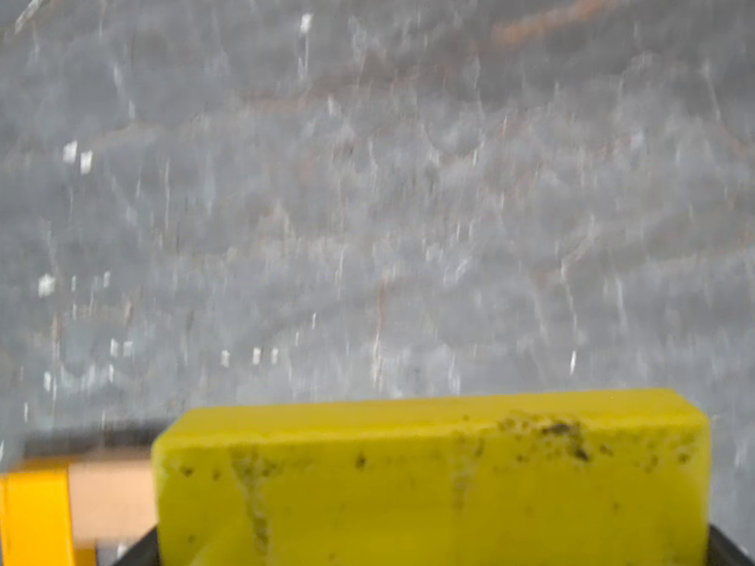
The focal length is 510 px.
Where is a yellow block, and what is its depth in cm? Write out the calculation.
Pixel: (432, 502)
Edges: (160, 518), (709, 494)
Span in pixels = √((709 - 160)² + (518 - 494)²) = 550 px
Actual span ≈ 7.4 cm
Distance = focal length · actual span / span in pixels = 510 · 7.4 / 550 = 6.9 cm
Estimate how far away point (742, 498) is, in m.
0.23
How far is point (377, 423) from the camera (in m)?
0.07
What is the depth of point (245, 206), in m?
0.22
